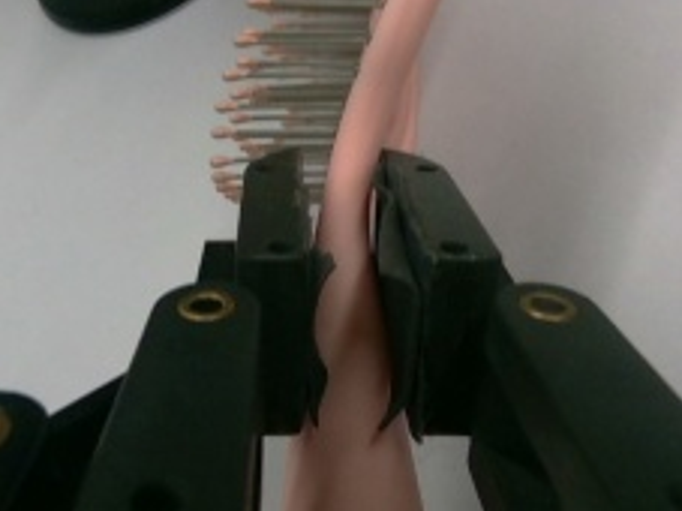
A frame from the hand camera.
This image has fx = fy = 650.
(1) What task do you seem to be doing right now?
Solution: I seem to be grasping a hairbrush by its handle.
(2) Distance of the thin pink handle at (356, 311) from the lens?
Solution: about 9.2 centimeters
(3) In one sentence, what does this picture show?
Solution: It shows a pink hairbrush between the black jaws of a gripper, against a pale, plain surface.
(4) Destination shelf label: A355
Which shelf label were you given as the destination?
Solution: Shelf label A355
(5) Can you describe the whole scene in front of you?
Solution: A pink hairbrush is between the two black jaws of my gripper, with its bristles pointing to the left. The surface behind it is plain and pale grey or white. Part of a dark, rounded object shows at the top left edge.
